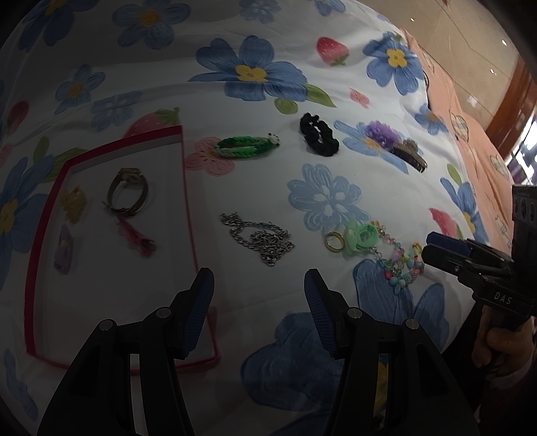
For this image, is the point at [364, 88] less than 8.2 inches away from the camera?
no

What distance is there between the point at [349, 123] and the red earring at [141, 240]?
17.0 inches

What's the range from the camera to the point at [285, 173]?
10.2 inches

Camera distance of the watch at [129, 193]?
8.6 inches

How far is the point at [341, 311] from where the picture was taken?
3.0 inches

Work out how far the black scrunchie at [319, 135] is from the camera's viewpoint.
11.8 inches

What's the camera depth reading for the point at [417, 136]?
17.8 inches

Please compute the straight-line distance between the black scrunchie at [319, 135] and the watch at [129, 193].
11.3 inches

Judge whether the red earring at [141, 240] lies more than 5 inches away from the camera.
yes

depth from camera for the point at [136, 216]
7.9 inches

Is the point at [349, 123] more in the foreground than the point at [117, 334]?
no

